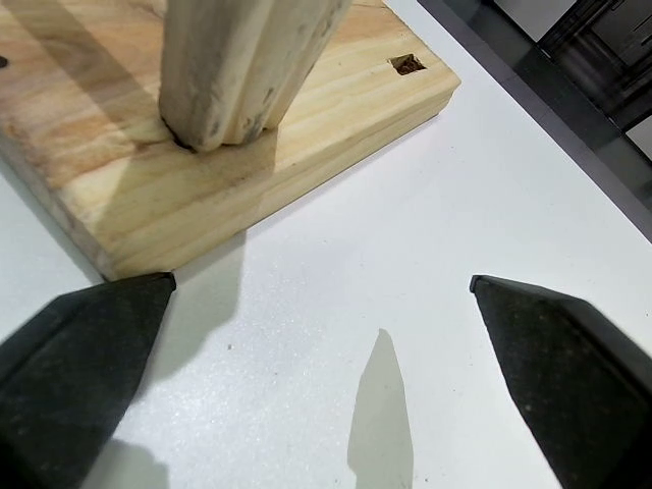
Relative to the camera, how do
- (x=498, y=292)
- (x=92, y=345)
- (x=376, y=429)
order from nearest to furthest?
(x=92, y=345) < (x=498, y=292) < (x=376, y=429)

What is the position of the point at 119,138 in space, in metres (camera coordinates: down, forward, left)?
(-0.037, 0.092, 0.061)

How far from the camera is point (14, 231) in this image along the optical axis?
9.2 centimetres

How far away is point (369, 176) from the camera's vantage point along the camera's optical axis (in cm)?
18.1

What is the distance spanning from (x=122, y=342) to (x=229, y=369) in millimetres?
38

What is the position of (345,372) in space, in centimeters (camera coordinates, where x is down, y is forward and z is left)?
(4.2, 11.9, -0.8)

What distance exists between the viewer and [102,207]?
3.25 inches

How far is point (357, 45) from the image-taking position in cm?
18.0

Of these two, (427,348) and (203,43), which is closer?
(203,43)

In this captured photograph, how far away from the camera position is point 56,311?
0.06 meters

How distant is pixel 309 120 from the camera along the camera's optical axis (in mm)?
131

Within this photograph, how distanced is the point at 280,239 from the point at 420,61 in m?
0.17

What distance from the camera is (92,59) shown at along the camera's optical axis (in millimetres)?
100

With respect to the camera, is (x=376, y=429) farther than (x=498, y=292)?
Yes

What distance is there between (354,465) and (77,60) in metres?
0.16

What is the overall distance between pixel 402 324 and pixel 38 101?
149 mm

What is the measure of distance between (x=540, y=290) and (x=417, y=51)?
0.20m

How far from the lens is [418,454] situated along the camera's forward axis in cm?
11.7

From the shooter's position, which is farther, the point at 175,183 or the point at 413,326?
the point at 413,326

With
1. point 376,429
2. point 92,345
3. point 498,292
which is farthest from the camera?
point 376,429

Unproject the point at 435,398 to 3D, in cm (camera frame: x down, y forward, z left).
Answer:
(5.8, 13.1, -4.7)

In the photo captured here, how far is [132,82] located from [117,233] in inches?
2.23

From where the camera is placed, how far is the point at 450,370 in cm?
14.1
